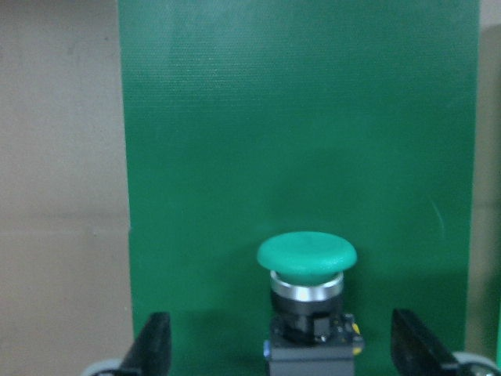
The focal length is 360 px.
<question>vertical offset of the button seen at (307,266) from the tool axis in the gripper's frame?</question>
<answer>29mm up.</answer>
